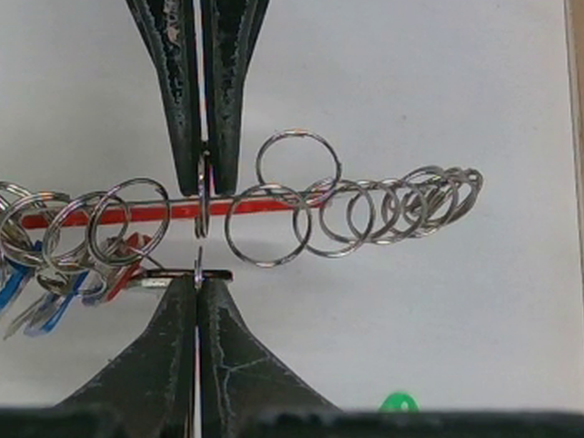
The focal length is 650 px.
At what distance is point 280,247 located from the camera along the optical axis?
0.300 metres

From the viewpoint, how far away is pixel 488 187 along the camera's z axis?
1.236 ft

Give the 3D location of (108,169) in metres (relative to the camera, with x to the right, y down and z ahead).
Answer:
(-0.076, -0.021, 0.262)

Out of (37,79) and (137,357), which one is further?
(37,79)

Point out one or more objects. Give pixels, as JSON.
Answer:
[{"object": "keyring", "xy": [160, 214]}]

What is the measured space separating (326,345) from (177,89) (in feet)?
0.649

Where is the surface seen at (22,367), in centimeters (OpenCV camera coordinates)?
(-10.1, 5.6, 23.4)

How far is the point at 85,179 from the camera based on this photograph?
0.256 m

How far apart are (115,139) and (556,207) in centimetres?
26.8

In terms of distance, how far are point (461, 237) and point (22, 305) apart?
0.755 ft

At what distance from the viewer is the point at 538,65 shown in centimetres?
41.4

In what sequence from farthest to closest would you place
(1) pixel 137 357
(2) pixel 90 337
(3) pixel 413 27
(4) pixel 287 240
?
(3) pixel 413 27
(4) pixel 287 240
(2) pixel 90 337
(1) pixel 137 357

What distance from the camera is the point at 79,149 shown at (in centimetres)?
25.7

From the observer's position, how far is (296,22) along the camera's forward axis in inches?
12.76

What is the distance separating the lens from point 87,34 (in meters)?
0.266

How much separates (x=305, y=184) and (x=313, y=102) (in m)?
0.042

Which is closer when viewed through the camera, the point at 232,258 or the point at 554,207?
the point at 232,258

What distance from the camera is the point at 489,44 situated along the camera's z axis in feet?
1.294
